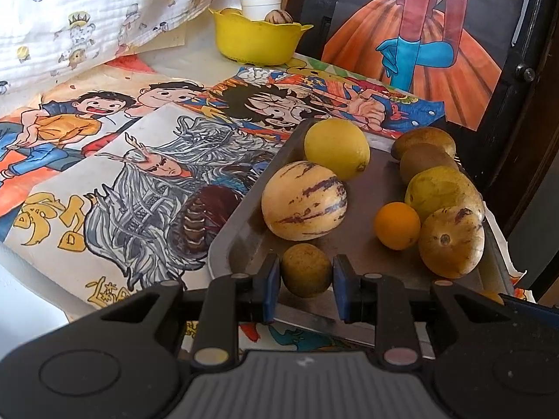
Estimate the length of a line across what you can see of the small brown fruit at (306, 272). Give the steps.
Physical size: about 2.5 cm
Endpoints: (306, 243), (306, 298)
Apparent size = 298 - 243 = 55 px
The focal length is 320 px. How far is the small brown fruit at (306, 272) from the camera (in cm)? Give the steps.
Distance from the camera = focal length * physical size / apparent size = 320 * 2.5 / 55 = 14.5 cm
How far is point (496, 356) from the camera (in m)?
0.053
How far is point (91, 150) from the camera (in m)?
0.235
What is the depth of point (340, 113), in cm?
48.2
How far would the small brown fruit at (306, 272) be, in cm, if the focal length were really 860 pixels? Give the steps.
Distance from the camera = focal length * physical size / apparent size = 860 * 2.5 / 55 = 39.1 cm
